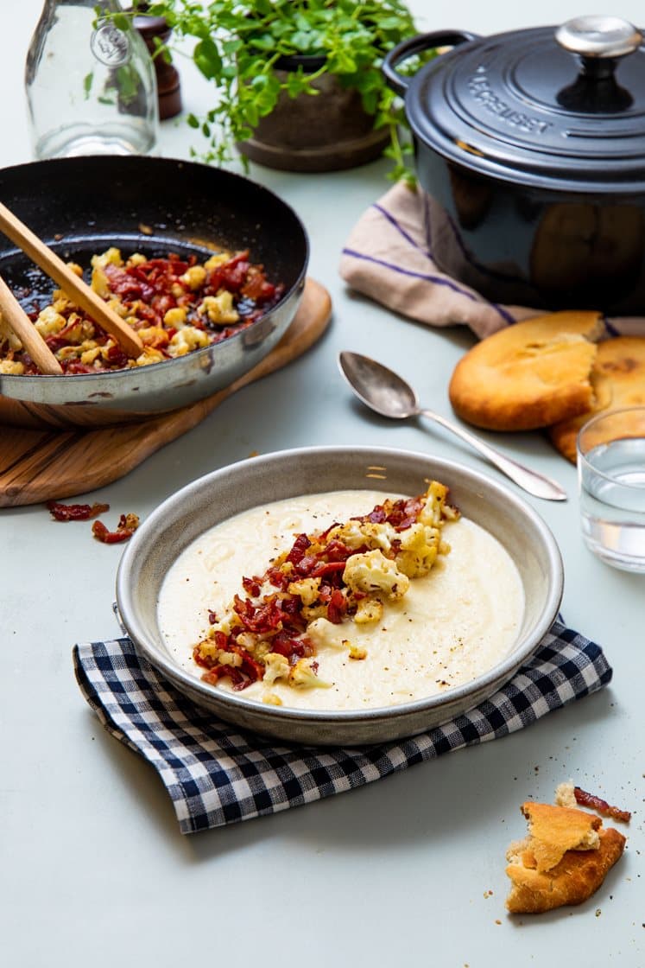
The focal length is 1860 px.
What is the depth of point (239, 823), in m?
0.83
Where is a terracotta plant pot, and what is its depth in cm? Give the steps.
Location: (315, 126)
Edge pixels: (238, 145), (385, 128)
Size in pixels = √((385 - 238)² + (145 - 128)²) = 148 px
Real size ≈ 10.6 cm
Distance = focal length × real size / size in pixels = 1860 × 10.6 / 148 = 133.2 cm
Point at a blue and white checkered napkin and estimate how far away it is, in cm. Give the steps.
Location: (301, 773)
Edge pixels: (112, 734), (607, 679)
Size in pixels = √((607 - 112)² + (734 - 679)²) = 498 px
Real size ≈ 22.9 cm
Distance = focal length × real size / size in pixels = 1860 × 22.9 / 498 = 85.5 cm
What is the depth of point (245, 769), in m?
0.84
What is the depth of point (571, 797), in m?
0.83
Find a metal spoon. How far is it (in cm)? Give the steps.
Location: (406, 404)
Edge pixels: (338, 360), (565, 499)
Size in pixels = √((565 - 338)² + (499 - 360)²) = 266 px
Real size ≈ 15.7 cm
Distance = focal length × real size / size in pixels = 1860 × 15.7 / 266 = 109.8 cm
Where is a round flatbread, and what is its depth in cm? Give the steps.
Location: (528, 372)
Edge pixels: (454, 410), (603, 330)
Size in pixels = √((603 - 454)² + (410 - 330)²) = 169 px
Real size ≈ 9.7 cm
Distance = focal length × real size / size in pixels = 1860 × 9.7 / 169 = 106.8 cm
